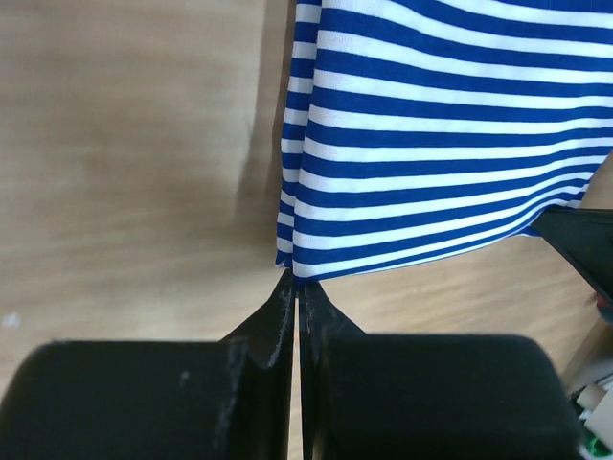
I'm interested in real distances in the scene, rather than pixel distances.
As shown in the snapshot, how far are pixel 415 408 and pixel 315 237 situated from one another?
0.343ft

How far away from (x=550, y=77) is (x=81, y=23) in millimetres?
169

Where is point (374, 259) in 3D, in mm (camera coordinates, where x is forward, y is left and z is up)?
(155, -28, -11)

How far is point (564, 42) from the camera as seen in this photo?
14.9 cm

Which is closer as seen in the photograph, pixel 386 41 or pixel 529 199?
pixel 386 41

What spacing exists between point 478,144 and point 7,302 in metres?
0.178

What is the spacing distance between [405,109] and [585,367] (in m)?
0.473

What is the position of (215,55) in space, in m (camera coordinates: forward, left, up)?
(0.109, 0.027, 0.052)

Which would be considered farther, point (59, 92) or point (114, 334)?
point (114, 334)

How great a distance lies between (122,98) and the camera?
0.104 metres

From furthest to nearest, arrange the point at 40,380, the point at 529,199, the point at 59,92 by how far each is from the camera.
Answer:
the point at 529,199, the point at 59,92, the point at 40,380

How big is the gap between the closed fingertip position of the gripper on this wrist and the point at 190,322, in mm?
48

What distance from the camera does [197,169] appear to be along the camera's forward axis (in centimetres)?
12.3

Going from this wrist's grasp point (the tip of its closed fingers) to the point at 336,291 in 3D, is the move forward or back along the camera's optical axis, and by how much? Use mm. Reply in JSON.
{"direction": "forward", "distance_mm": 32}

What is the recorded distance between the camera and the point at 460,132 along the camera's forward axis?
5.72 inches

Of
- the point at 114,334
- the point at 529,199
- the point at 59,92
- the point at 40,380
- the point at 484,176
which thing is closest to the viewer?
the point at 40,380

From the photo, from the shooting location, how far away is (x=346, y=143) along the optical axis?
12.2cm

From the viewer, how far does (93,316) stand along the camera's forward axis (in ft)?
0.433

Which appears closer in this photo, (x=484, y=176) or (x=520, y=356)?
(x=520, y=356)

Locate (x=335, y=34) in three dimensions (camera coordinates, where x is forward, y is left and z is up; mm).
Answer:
(108, -8, 57)

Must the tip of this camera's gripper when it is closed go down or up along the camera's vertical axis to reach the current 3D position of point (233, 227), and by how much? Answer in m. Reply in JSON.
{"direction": "up", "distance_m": 0.020}

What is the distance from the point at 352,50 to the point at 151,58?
5.7 centimetres

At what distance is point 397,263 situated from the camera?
16.4 cm

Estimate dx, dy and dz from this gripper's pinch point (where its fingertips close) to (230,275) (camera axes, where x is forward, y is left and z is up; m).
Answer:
(0.000, 0.027, 0.001)

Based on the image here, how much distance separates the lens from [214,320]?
0.157 meters

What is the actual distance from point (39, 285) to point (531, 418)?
13.6cm

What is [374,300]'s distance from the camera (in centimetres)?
19.8
